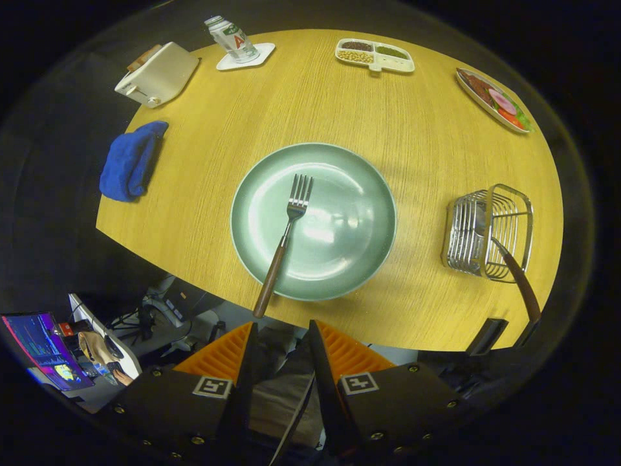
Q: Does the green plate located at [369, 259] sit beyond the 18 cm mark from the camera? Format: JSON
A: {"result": true}
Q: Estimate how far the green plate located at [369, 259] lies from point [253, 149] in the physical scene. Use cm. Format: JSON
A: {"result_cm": 24.3}
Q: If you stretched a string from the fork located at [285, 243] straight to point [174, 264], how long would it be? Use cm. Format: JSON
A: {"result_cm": 21.4}
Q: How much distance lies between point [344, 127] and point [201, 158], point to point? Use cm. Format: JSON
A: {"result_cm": 24.2}
